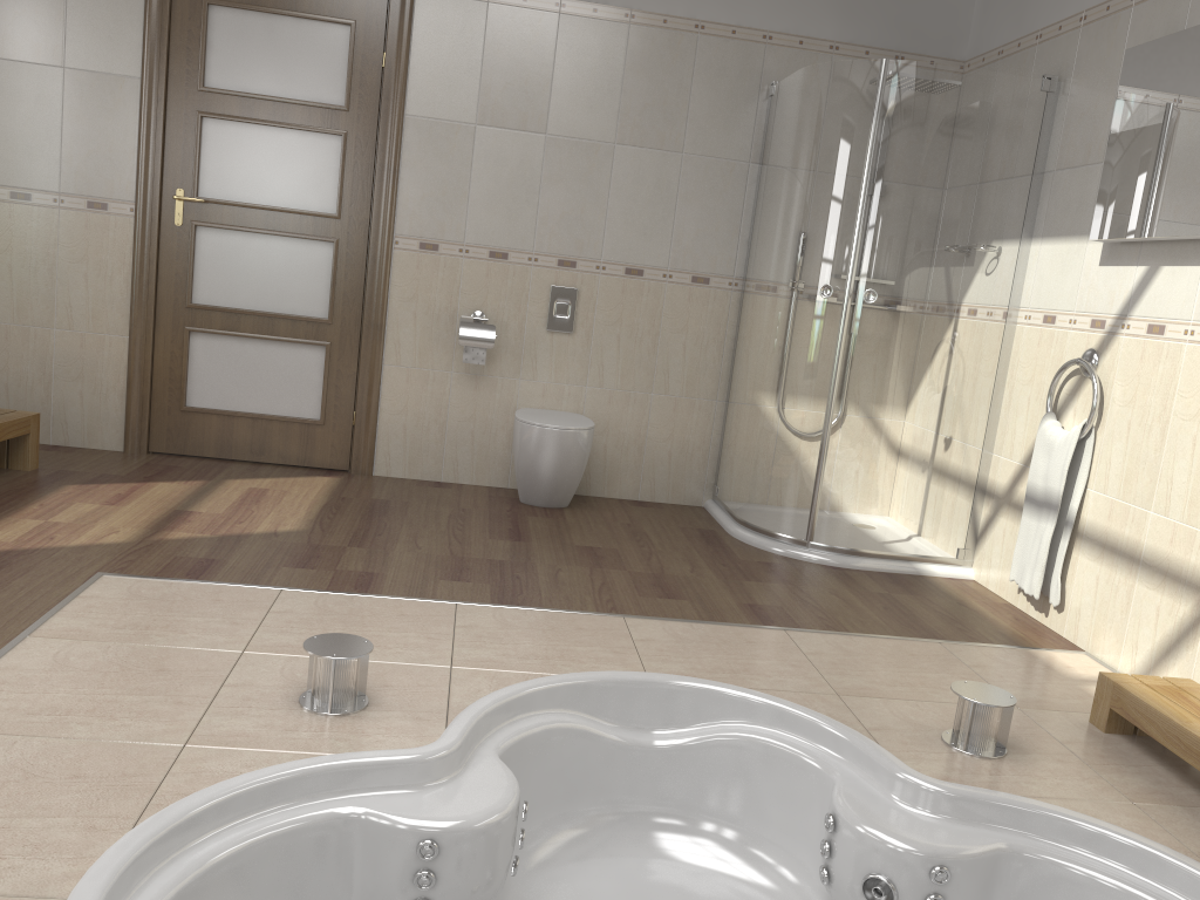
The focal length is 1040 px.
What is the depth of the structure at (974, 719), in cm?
247.3
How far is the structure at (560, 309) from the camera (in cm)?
462.7
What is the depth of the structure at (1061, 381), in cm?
348.3
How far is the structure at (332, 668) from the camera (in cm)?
228.2
